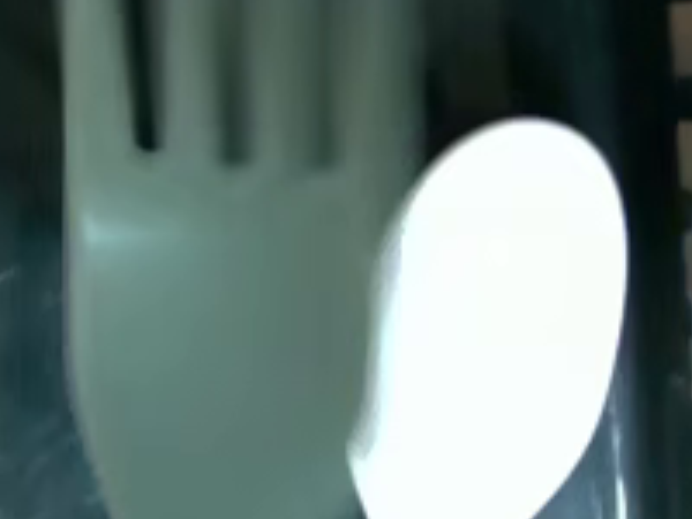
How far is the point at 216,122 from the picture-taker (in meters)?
0.123

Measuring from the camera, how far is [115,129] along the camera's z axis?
0.123m

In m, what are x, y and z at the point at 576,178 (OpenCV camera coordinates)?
(0.025, -0.009, 0.129)

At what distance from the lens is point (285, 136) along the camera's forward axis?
125 millimetres

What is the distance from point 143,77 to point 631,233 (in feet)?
0.197

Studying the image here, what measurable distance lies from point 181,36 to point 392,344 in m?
0.042

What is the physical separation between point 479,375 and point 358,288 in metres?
0.018

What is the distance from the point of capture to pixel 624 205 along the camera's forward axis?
139mm

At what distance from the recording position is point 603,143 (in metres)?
0.137

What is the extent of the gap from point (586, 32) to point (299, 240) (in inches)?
1.66

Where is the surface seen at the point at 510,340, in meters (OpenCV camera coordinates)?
(0.018, 0.009, 0.131)

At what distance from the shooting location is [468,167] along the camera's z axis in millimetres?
128

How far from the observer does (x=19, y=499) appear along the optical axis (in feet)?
0.454

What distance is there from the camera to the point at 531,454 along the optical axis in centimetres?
13.4

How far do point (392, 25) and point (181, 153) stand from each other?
28 mm

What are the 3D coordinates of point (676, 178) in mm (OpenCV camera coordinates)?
(35, -9, 128)

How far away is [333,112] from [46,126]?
3.4cm

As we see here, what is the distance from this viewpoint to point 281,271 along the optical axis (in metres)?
0.124
